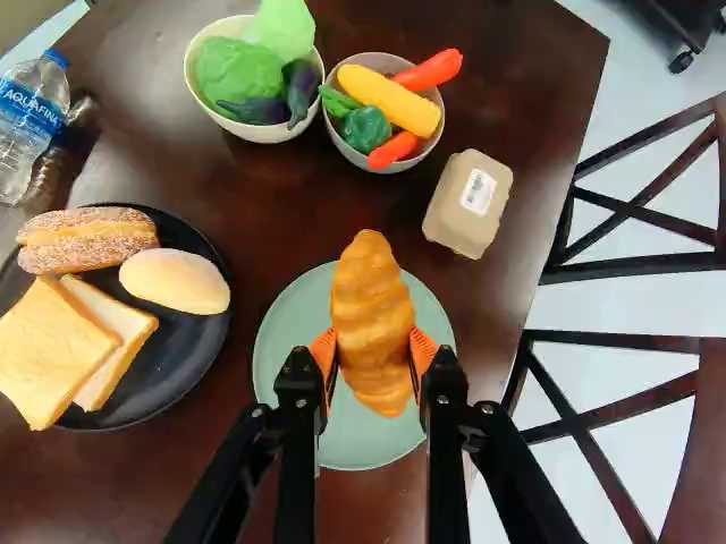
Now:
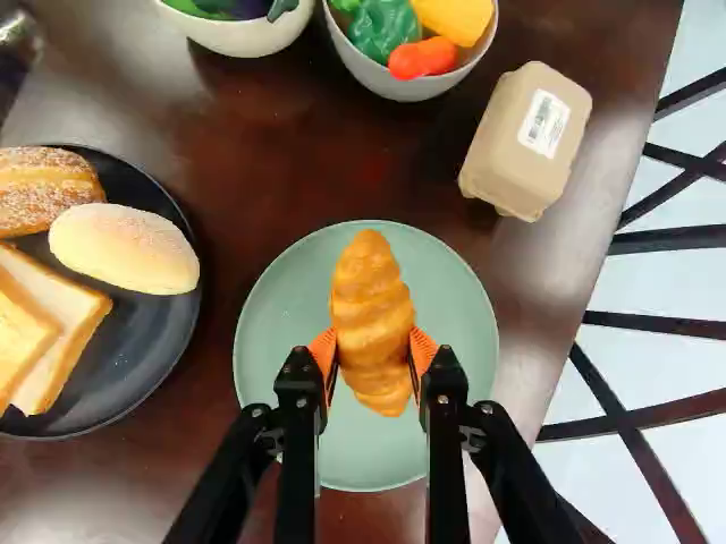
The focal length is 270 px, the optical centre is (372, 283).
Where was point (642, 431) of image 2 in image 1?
[590, 431]
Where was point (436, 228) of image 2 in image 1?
[406, 264]
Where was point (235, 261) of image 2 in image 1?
[254, 290]
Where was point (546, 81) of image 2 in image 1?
[479, 162]
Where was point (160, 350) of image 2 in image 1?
[195, 359]
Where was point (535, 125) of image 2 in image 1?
[472, 193]
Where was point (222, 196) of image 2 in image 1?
[246, 242]
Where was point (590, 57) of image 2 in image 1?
[519, 137]
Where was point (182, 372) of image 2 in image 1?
[210, 377]
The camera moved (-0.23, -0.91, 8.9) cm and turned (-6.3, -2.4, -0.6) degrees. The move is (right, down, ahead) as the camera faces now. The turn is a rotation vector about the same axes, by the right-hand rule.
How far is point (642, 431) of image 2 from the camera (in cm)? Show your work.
In image 1: (590, 431)
Lens distortion: too large to triangulate
Depth ≈ 40.8 cm
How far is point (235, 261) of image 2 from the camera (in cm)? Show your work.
In image 1: (254, 290)
Lens distortion: small
Without the rotation = (254, 290) rotated by (6.3, 2.4, 0.6) degrees = (267, 259)
Parallax in x = 267 − 235 = 32 px
Pixels from centre = 267 − 372 = -105 px
Depth = (focal length × move right − pixels from centre × move ahead) / parallax = (270 × (-0.23) − (-105) × 8.9) / 32 = (-62.1 − (-934.5)) / 32 = 872.4 / 32 = 27.3 cm
